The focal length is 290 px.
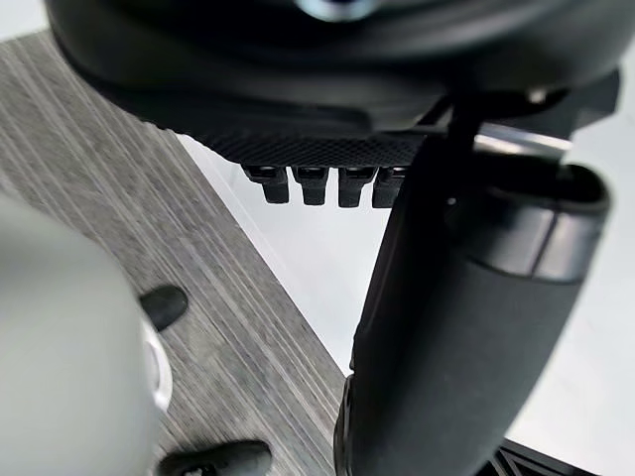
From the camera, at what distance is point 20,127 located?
486 mm

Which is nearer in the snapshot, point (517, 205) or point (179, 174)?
point (517, 205)

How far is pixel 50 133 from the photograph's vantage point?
1.647 feet

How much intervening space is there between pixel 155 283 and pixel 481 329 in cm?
60.5

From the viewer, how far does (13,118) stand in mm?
482

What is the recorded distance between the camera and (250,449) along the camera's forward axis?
54.4cm

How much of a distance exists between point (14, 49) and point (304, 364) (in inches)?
30.47

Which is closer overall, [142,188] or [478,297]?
[478,297]

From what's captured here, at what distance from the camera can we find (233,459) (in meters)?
0.522

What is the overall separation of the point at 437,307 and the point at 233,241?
59.5 cm

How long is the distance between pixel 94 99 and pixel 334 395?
0.731m

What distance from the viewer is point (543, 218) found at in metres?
0.038

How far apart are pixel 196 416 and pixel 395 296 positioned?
61.5 cm

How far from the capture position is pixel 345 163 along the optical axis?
7.9 centimetres

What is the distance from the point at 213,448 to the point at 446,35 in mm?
668

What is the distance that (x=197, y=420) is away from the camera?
529 mm

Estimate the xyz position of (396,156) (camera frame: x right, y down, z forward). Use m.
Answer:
(0.015, -0.022, 0.070)

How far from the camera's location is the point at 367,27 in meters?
0.039

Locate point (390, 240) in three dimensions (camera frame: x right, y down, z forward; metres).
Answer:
(0.010, -0.002, 0.051)

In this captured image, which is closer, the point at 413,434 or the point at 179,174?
the point at 413,434

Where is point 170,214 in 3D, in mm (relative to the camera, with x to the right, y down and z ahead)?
(-305, -68, 562)
